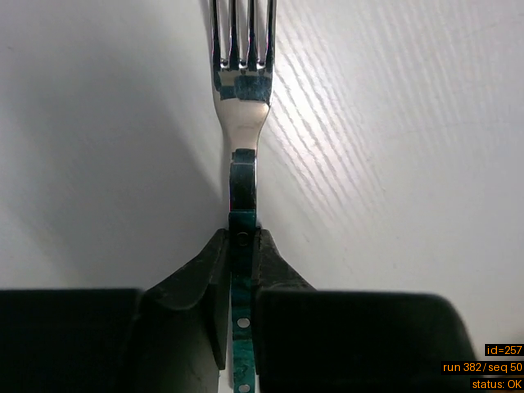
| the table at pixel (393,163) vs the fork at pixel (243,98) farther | The table |
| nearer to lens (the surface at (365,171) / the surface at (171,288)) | The surface at (171,288) |
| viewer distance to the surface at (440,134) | 145 mm |
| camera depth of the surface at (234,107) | 123 mm |
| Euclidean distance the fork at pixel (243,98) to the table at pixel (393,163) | 75 mm |
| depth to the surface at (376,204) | 152 mm |
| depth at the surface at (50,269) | 139 mm |
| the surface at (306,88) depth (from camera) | 129 mm |
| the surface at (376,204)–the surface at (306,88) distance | 64 mm |
